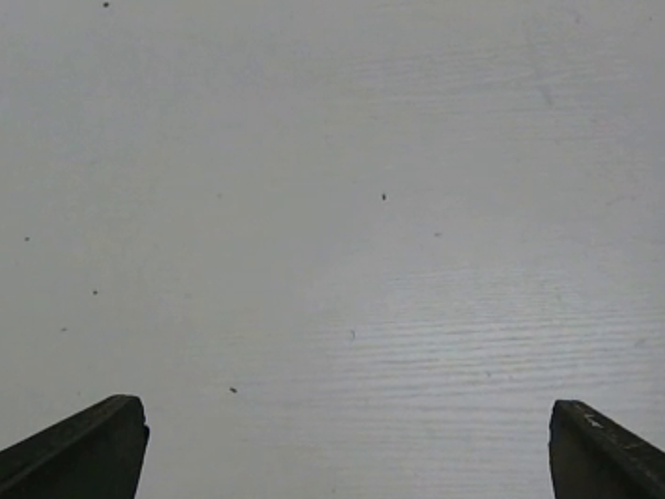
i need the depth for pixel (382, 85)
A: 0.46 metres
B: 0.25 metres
A
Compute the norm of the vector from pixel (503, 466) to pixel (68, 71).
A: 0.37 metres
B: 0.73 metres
A
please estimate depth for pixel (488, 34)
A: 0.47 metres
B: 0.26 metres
A
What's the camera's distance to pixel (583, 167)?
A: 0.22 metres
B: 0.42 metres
B
